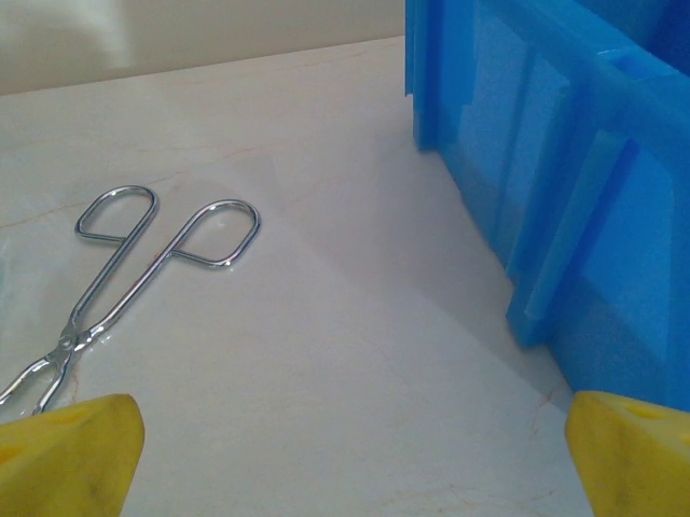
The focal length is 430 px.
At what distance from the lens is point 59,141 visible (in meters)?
0.306

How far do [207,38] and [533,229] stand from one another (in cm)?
36.9

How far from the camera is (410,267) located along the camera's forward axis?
7.91 inches

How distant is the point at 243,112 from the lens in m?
0.309

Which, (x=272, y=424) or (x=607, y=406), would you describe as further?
(x=272, y=424)

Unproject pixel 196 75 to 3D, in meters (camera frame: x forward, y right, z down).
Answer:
(0.356, -0.126, -0.154)

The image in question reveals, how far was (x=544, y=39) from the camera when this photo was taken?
0.109m

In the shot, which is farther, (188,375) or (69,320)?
(69,320)

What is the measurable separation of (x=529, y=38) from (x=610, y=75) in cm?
3.4

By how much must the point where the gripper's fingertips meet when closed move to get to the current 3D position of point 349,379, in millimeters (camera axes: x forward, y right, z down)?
(74, 0, 13)

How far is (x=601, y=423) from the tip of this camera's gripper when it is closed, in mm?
50

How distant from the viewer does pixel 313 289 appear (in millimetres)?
198

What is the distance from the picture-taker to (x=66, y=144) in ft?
0.992

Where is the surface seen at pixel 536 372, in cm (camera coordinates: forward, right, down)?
(16.2, 7.3, 4.4)

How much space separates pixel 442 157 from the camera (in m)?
0.251

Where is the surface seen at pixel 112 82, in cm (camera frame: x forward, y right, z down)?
(36.2, -20.1, -15.2)

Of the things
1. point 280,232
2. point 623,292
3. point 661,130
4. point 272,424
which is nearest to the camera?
point 661,130

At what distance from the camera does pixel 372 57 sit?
34.7 centimetres

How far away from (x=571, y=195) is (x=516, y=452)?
0.090 m

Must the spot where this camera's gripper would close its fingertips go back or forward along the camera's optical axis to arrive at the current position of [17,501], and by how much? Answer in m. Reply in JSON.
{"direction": "back", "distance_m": 0.031}

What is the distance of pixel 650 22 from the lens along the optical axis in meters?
0.234

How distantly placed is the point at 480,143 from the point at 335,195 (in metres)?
0.087

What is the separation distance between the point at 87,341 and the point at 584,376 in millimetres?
202

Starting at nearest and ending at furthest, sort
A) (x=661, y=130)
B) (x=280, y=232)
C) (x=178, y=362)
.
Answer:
1. (x=661, y=130)
2. (x=178, y=362)
3. (x=280, y=232)

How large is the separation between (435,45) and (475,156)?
0.060 metres

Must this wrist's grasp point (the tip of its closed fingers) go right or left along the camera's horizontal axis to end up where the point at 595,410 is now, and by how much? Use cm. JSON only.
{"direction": "right", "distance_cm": 4.8}

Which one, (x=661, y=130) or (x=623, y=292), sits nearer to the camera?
(x=661, y=130)
